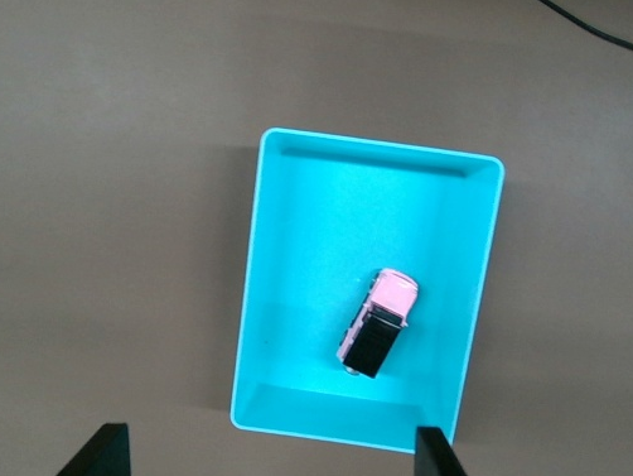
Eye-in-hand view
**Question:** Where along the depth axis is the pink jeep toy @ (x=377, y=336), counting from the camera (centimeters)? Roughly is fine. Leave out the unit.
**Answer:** 56

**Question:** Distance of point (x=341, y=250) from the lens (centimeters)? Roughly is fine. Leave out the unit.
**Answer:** 60

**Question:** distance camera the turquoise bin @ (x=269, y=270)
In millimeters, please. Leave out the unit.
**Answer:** 597

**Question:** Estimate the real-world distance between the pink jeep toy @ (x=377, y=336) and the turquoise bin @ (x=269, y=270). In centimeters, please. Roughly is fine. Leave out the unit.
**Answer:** 15

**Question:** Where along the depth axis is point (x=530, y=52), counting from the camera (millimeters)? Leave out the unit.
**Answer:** 565

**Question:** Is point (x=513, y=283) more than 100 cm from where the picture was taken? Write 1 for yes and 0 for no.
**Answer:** 0

